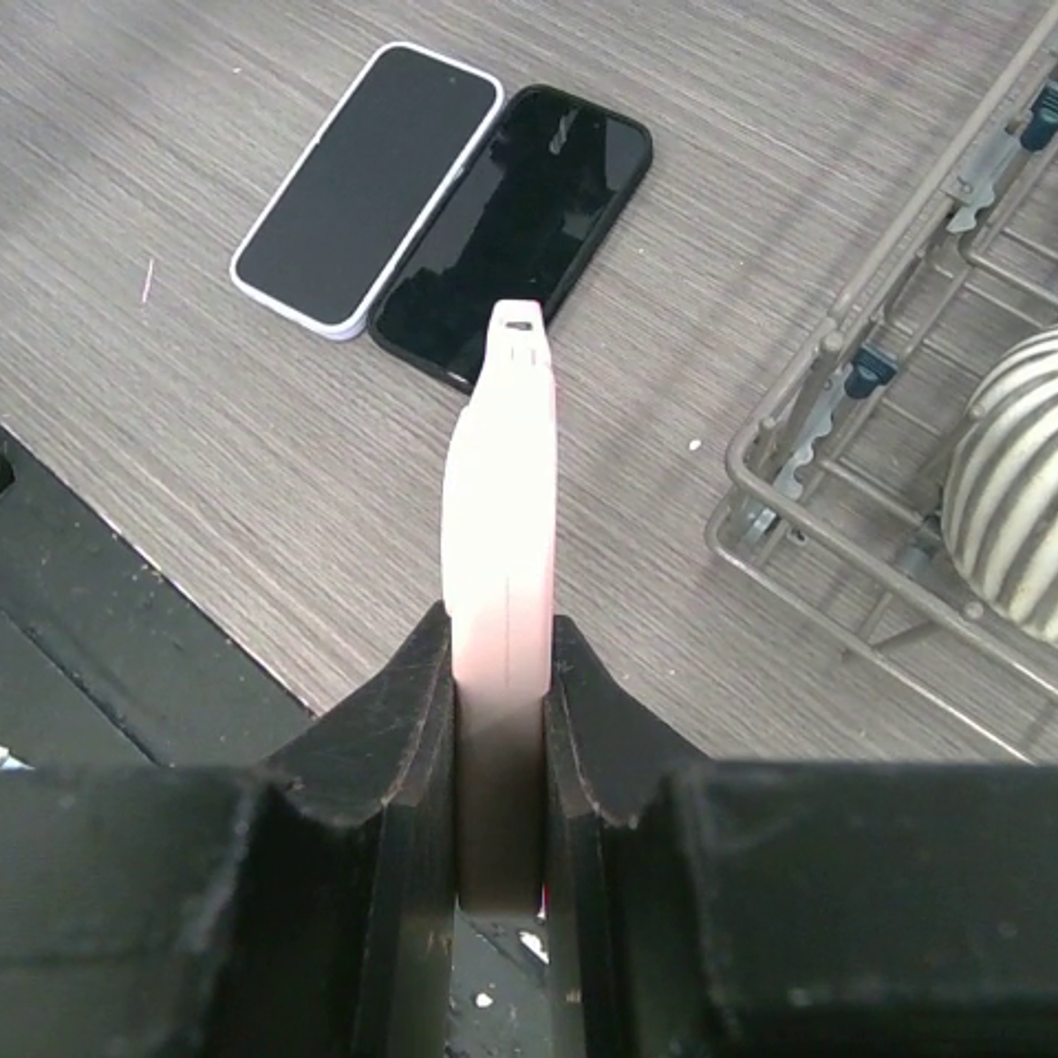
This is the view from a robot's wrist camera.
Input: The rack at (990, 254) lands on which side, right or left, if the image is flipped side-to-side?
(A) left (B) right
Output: (A)
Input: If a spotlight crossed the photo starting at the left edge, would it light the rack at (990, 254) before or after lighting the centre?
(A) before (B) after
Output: (B)
